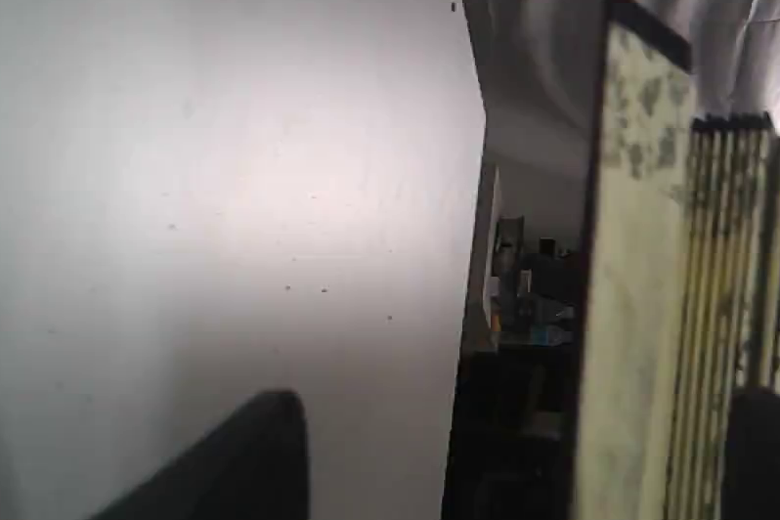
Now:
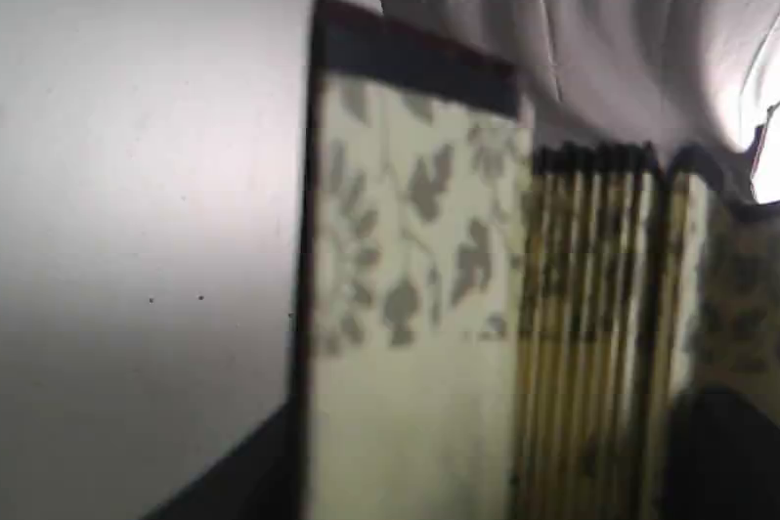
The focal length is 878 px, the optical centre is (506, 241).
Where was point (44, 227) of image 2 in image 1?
[216, 210]
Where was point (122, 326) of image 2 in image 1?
[266, 308]
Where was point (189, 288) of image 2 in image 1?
[315, 281]
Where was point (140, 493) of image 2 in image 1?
hidden
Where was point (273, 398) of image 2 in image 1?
[374, 394]
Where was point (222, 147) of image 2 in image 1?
[343, 153]
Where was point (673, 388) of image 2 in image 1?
moved
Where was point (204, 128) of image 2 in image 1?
[331, 135]
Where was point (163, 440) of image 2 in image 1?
hidden
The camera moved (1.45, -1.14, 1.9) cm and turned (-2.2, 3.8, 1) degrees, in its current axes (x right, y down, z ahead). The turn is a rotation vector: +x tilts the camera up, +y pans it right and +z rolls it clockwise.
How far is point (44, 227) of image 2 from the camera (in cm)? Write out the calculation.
Match in image 1: (216, 210)
Lens distortion: small
Without the rotation = (216, 210) rotated by (2.2, -3.8, -1) degrees = (148, 181)
Shift in x = 148 - 44 = 104 px
Pixels from centre = 148 - 506 = -358 px
Depth = (focal length * move right - pixels from centre * move ahead) / shift = (878 * 1.45 - (-358) * 1.9) / 104 = (1273.1 - (-680.2)) / 104 = 1953.3 / 104 = 18.8 cm
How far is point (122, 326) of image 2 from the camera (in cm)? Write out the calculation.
Match in image 1: (266, 308)
Lens distortion: small
Without the rotation = (266, 308) rotated by (2.2, -3.8, -1) degrees = (204, 280)
Shift in x = 204 - 122 = 82 px
Pixels from centre = 204 - 506 = -302 px
Depth = (focal length * move right - pixels from centre * move ahead) / shift = (878 * 1.45 - (-302) * 1.9) / 82 = (1273.1 - (-573.8)) / 82 = 1846.9 / 82 = 22.5 cm
